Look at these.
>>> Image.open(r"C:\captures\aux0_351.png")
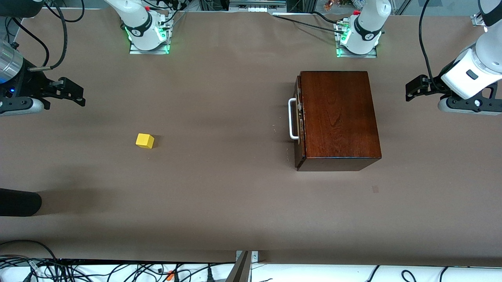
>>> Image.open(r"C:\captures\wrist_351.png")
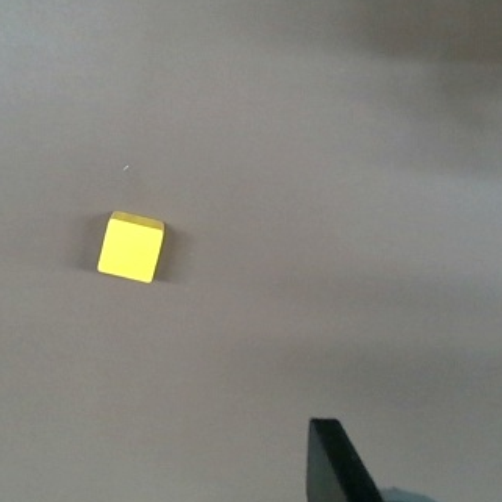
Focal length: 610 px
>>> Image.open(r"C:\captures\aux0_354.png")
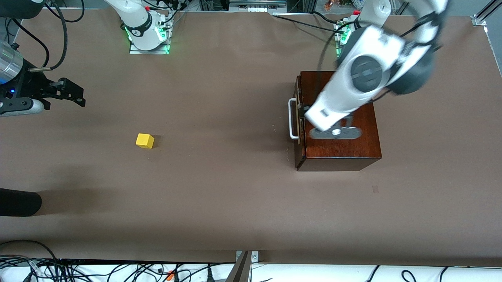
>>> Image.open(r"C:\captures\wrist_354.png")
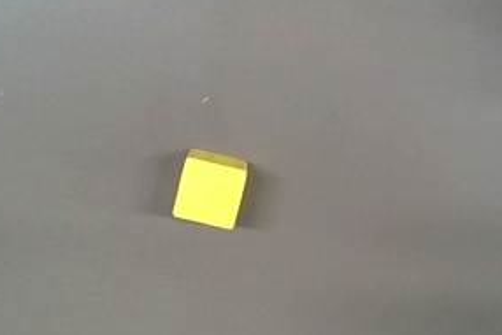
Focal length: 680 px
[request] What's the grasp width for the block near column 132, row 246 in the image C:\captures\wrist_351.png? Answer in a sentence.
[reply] The real width of the block near column 132, row 246 in the image C:\captures\wrist_351.png is roughly 54 mm.
